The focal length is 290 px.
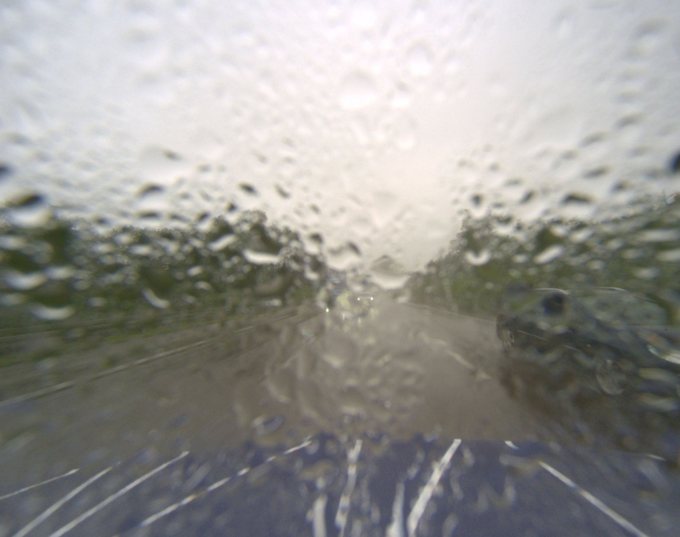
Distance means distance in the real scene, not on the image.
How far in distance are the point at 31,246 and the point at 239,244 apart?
30.7m

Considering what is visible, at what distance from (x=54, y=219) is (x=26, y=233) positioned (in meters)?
7.51

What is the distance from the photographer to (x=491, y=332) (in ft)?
21.7

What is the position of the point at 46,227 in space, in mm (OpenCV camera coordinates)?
(-50457, -6583, 55069)

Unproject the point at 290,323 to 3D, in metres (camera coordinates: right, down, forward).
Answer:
(-2.67, 3.12, 16.00)

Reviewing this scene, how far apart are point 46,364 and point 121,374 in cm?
360

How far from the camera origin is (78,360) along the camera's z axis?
879cm

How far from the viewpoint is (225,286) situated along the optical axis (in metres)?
57.1

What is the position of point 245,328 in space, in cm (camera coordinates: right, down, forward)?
(-480, 314, 1510)

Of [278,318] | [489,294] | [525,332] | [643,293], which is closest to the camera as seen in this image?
[525,332]

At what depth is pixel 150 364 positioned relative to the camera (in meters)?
7.63

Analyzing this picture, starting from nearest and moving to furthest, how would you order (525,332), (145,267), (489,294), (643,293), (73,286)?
(525,332)
(643,293)
(489,294)
(73,286)
(145,267)

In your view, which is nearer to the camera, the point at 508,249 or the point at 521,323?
the point at 521,323

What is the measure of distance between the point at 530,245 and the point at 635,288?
170ft

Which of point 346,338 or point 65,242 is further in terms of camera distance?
point 65,242

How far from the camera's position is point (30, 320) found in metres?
12.6

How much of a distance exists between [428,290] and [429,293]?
0.79ft

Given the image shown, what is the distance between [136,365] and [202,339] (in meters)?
4.26

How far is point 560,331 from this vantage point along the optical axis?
4907 mm

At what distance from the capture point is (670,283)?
230 inches

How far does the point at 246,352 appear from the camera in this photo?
8437 mm

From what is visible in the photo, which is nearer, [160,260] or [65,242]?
[65,242]

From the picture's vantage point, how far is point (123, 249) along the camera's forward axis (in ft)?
188
